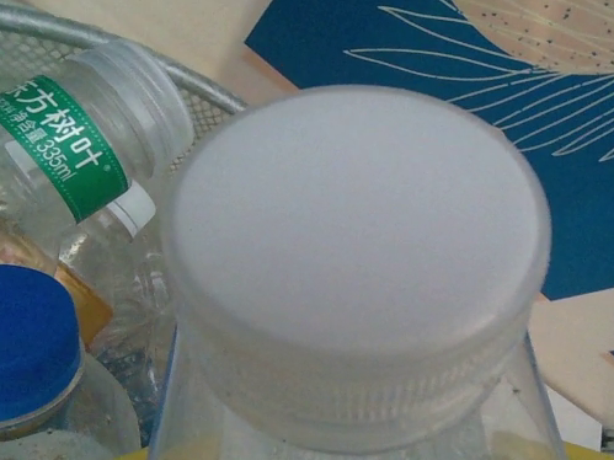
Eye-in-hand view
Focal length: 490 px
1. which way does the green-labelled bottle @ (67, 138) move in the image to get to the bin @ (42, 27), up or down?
up
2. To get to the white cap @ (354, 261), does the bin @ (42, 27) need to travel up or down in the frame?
down
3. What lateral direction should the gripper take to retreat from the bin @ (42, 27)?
right
